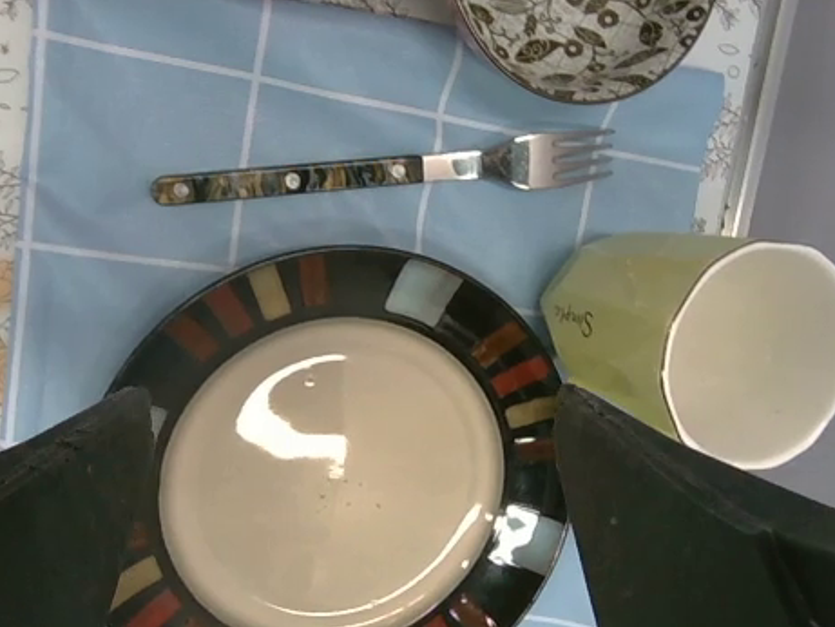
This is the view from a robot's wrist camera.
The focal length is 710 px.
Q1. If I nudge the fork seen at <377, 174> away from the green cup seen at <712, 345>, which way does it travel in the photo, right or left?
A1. Left

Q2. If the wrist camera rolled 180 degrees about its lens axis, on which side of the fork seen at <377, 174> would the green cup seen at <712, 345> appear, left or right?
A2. Left

